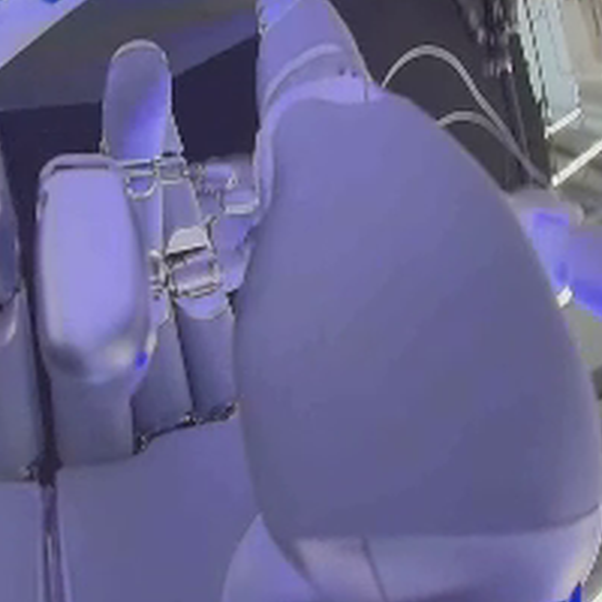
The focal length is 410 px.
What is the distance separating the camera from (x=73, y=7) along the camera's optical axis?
0.752 feet

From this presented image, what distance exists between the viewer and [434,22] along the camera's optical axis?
23.12 inches

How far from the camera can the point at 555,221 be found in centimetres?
44.1

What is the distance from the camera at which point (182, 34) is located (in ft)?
1.36

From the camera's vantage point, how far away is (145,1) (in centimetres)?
28.6

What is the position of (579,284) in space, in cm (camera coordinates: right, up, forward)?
(33.0, -0.1, 42.5)

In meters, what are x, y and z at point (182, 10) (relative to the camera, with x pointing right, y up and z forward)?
(-0.120, 0.231, 0.347)

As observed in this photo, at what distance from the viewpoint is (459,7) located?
58.0 centimetres

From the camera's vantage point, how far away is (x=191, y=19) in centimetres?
38.5

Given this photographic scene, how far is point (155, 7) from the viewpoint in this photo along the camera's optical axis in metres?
0.31

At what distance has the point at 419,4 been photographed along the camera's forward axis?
0.58 metres
